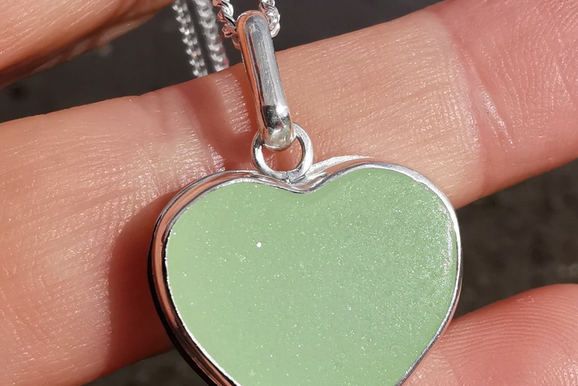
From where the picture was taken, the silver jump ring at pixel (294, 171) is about 104 mm away.
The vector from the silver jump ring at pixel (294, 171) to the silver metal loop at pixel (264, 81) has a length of 8 mm.
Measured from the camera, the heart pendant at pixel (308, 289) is 102 mm away.
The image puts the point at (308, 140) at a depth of 106 mm.
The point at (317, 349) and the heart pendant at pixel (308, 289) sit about 5 mm from each other.
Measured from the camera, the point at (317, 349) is 102 mm away.
